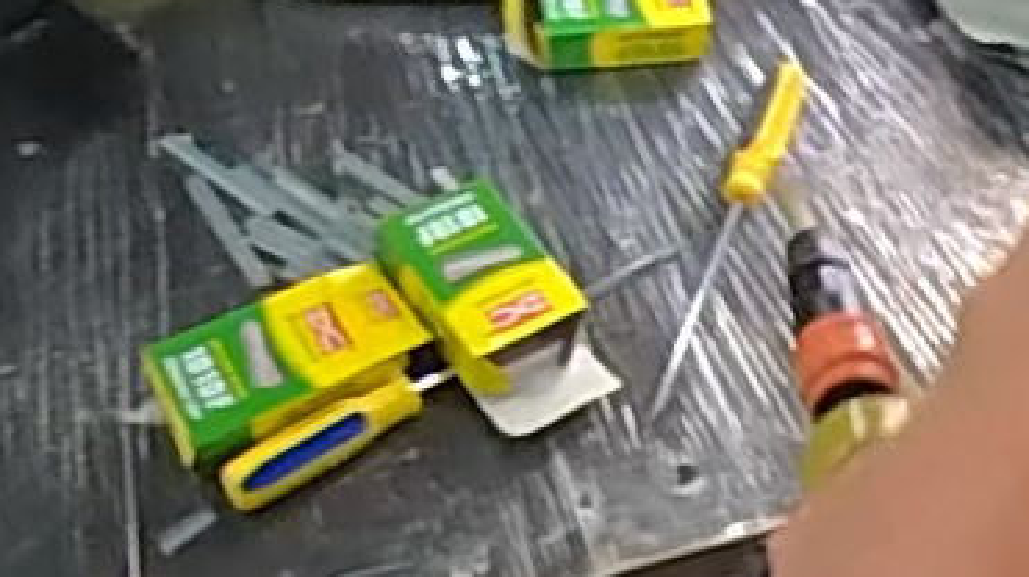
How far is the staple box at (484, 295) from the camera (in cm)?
91.6
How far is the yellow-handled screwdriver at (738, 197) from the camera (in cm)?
98.0
